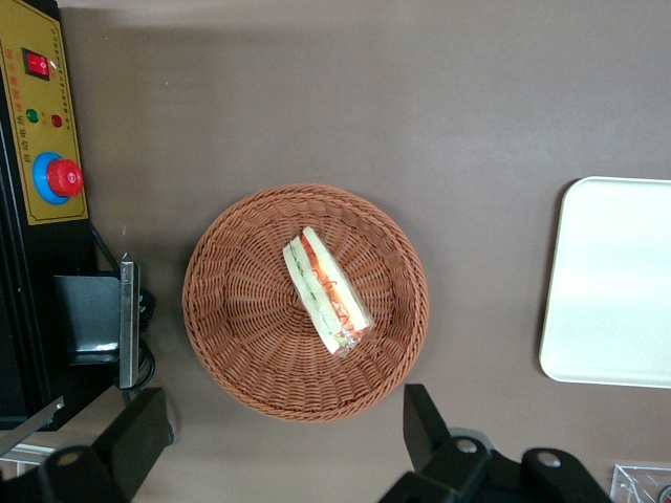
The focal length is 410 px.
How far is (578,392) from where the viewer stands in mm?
539

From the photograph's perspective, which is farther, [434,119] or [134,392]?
[134,392]

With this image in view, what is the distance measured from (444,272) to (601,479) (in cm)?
36.7

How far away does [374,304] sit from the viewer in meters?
0.52

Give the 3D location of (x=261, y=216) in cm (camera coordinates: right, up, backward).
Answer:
(-9.2, 4.9, -48.9)

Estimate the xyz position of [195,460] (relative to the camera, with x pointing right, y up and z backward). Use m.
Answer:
(-0.206, -0.293, -0.581)

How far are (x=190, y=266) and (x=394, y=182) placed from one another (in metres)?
0.27

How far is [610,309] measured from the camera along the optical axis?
20.32 inches

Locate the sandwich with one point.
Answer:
[327, 291]

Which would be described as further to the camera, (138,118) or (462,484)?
(138,118)

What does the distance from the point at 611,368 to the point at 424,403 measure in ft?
1.74

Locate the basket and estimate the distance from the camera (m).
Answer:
[242,315], 0.526 m

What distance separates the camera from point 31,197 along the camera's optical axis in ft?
1.36

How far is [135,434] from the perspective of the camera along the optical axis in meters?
0.12

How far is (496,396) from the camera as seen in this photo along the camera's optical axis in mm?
546

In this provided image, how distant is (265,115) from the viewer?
0.50 m

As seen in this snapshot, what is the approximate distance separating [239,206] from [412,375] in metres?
0.32

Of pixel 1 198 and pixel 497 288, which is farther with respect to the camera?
pixel 497 288

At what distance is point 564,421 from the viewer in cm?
54.7
